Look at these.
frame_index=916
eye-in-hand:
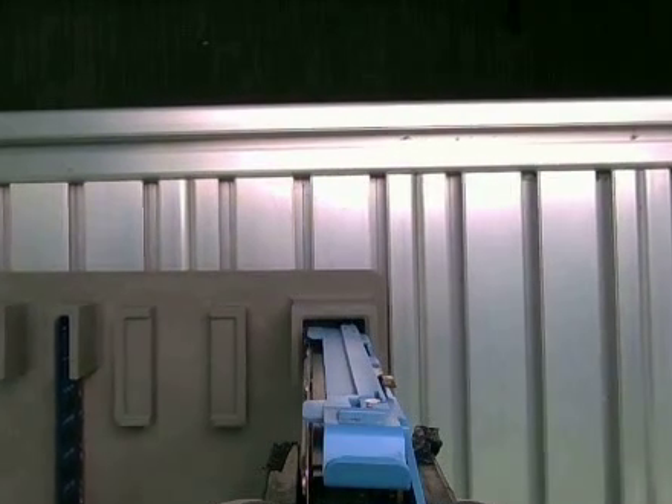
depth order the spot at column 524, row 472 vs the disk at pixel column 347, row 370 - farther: The spot at column 524, row 472
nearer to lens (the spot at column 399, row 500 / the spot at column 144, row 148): The spot at column 399, row 500
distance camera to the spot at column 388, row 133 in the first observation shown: 0.316 metres
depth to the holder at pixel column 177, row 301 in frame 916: 0.304 metres
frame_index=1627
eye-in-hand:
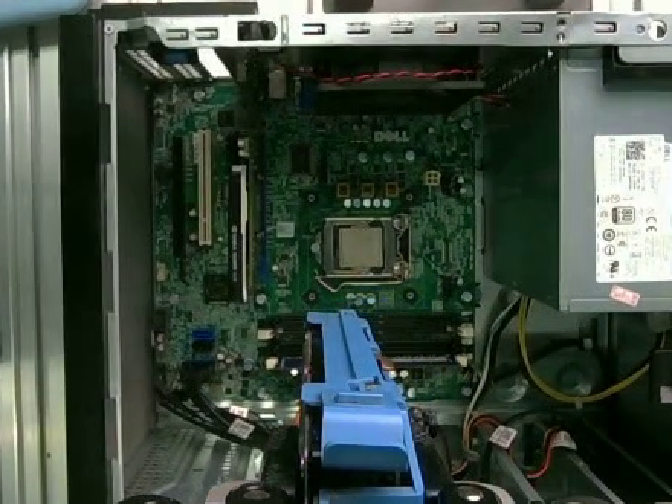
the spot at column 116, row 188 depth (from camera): 0.305 metres
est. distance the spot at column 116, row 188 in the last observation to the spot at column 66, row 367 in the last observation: 0.094 metres
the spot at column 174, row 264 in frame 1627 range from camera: 0.455 metres
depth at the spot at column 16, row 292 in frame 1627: 0.470 metres
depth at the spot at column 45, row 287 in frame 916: 0.303 metres
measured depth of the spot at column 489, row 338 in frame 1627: 0.470 metres
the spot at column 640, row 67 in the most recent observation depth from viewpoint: 0.308 metres
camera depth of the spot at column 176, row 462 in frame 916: 0.306 metres
